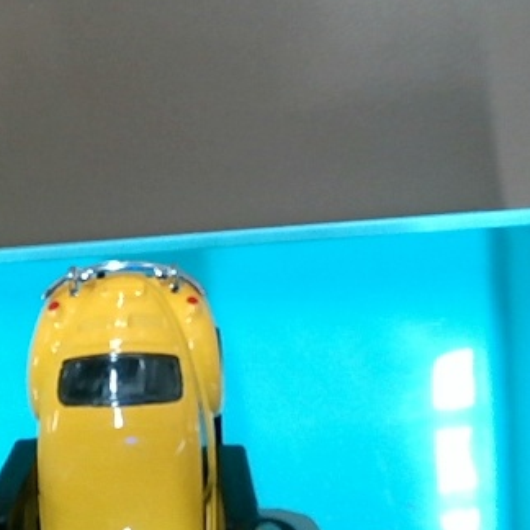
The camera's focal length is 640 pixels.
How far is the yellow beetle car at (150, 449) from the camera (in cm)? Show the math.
Actual span ≈ 4.2 cm
Edge pixels: (36, 455), (218, 447)
Span in the image = √((218 − 36)² + (455 − 447)²) = 182 px
Distance = focal length × actual span / span in the image = 640 × 4.2 / 182 = 14.8 cm
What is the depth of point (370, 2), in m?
0.251
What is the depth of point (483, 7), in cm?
24.1
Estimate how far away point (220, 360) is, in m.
0.157
